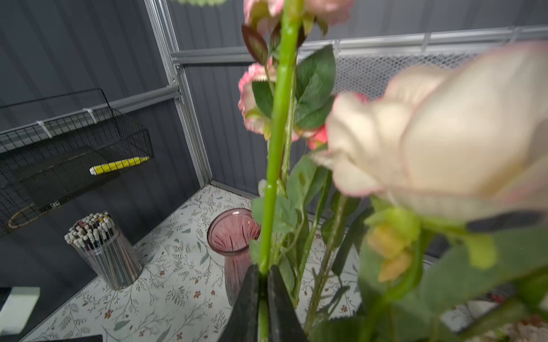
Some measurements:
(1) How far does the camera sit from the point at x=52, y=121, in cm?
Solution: 43.5
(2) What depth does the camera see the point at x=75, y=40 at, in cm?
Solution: 45.5
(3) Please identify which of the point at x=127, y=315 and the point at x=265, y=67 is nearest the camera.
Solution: point at x=265, y=67
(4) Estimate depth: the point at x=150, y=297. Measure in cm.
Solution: 47.9
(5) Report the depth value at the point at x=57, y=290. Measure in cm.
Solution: 50.9
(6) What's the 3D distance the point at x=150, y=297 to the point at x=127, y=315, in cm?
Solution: 5.2
